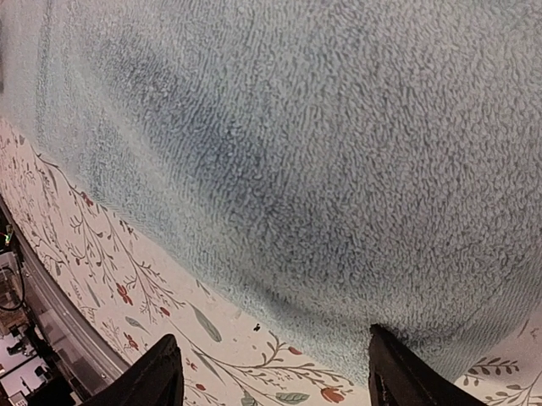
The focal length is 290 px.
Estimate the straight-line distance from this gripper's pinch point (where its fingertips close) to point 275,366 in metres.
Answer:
0.044

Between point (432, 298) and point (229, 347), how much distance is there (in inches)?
4.17

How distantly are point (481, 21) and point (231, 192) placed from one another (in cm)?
9.7

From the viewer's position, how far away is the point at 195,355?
160 mm

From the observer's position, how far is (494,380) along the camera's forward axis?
7.4 centimetres

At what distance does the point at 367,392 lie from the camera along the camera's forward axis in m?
0.105

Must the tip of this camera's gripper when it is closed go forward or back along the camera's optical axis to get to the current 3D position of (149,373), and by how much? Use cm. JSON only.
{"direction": "back", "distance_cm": 2.6}

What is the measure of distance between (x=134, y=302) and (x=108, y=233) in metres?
0.052

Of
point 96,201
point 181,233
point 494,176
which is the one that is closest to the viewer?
point 494,176

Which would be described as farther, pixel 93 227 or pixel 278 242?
pixel 93 227

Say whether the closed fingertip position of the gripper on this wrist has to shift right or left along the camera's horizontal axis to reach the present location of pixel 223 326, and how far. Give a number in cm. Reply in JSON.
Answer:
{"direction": "left", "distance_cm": 2.6}

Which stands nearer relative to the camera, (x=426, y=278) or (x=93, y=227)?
(x=426, y=278)

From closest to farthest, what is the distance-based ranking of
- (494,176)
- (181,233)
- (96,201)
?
(494,176) < (181,233) < (96,201)

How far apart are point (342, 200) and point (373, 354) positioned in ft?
0.188

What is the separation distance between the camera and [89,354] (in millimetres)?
327

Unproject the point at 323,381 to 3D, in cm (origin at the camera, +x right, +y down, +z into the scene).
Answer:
(2.4, 8.4, 11.5)

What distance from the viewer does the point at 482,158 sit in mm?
62

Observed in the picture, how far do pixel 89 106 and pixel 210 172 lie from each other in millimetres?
94

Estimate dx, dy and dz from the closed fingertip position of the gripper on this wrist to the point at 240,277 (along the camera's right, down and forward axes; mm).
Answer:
(-14, -21, 23)

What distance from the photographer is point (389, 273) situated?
0.276ft

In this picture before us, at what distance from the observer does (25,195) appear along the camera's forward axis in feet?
0.890

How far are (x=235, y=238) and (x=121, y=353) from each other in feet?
0.778

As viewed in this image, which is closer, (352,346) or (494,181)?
(494,181)

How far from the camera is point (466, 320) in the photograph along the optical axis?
0.073 metres

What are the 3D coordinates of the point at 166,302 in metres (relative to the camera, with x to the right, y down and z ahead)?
(-0.062, 0.059, 0.155)

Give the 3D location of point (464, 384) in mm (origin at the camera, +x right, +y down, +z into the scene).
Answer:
(77, 73, 81)

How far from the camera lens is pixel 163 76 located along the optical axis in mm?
102
